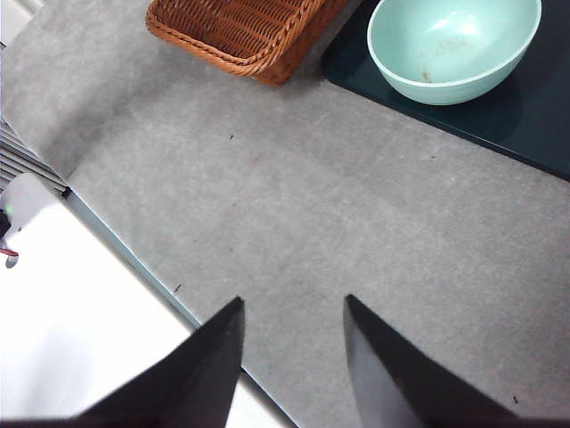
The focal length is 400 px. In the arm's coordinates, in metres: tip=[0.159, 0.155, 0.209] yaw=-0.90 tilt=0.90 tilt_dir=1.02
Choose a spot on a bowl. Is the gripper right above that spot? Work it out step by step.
Bowl: pixel (453, 45)
Going straight down, the gripper lands at: (396, 368)
Offset right in the picture: about 0.078 m
Offset up in the picture: about 0.259 m
Picture right, in the arm's axes = (cos(yaw), sin(yaw)) = (cos(-0.90), sin(-0.90)) = (0.622, -0.783)
Picture up, in the arm's axes = (-sin(yaw), cos(yaw)) = (0.783, 0.622)
Move = offset right * picture right + offset up * picture up = 0.078 * (0.622, -0.783) + 0.259 * (0.783, 0.622) = (0.251, 0.100) m
Target = tip + move = (0.159, 0.155) + (0.251, 0.100) = (0.410, 0.255) m
Length of the move = sqrt(0.251^2 + 0.100^2) = 0.270 m
Lined up (within 0.02 m)? 0.270 >= 0.02, so no
